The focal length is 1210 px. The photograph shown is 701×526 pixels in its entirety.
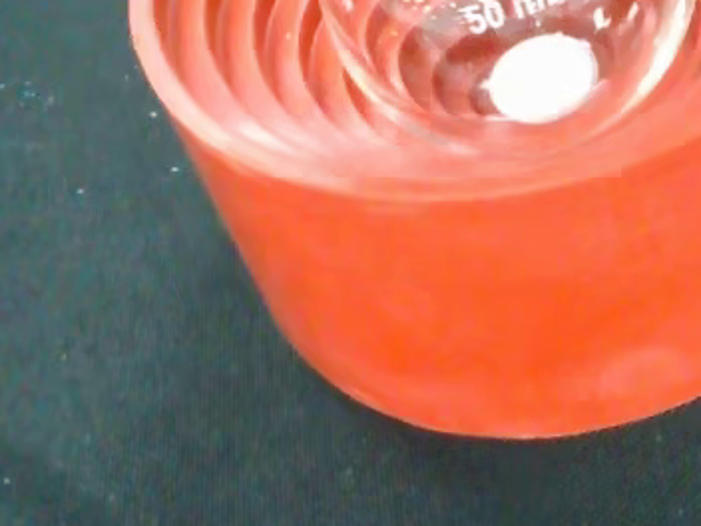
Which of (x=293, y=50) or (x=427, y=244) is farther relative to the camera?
(x=293, y=50)

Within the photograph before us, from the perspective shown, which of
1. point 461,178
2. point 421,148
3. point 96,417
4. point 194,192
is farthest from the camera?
point 194,192

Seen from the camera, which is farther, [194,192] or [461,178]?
[194,192]

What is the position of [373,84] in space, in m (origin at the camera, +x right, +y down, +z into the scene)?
(0.003, -0.023, 0.153)

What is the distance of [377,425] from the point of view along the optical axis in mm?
168

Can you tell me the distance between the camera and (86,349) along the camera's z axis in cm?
18.9

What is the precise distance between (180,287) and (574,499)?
0.237 feet

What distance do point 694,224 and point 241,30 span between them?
66 mm

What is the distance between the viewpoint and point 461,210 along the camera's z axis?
0.124m

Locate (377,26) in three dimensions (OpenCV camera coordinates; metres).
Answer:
(0.003, -0.030, 0.155)

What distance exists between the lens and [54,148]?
21.9 cm

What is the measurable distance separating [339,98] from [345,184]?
1.28 inches

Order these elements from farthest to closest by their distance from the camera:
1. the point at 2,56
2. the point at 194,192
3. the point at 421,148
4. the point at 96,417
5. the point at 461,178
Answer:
the point at 2,56 → the point at 194,192 → the point at 96,417 → the point at 421,148 → the point at 461,178

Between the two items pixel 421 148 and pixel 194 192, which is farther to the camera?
pixel 194 192

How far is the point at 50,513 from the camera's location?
0.172m

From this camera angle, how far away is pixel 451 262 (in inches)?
5.17

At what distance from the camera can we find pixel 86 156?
21.6cm

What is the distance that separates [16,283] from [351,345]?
7.1 cm

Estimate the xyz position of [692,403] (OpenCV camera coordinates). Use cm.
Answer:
(4.5, 1.9, 15.7)

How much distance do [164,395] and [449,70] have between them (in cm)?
6.5

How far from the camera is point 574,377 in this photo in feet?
0.487

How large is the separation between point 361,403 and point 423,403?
14mm

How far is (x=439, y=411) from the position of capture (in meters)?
0.159
